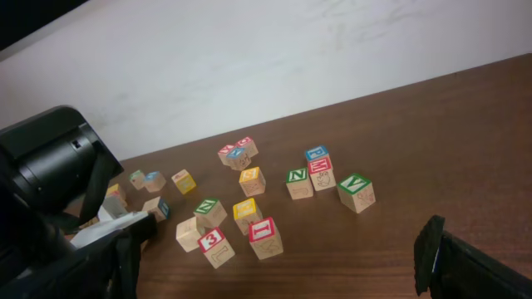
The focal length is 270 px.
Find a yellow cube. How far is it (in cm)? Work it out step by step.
Position in the image: (184, 181)
Edge pixels: (178, 173), (190, 190)
Size in the image = √((190 - 178)² + (190 - 173)²) = 21 px
Physical size ≈ 3.9 cm
Distance = focal length · physical size / size in the image = 270 · 3.9 / 21 = 50.1 cm
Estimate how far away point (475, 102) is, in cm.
41.8
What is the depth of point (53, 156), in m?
0.19
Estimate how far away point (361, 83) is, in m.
0.57
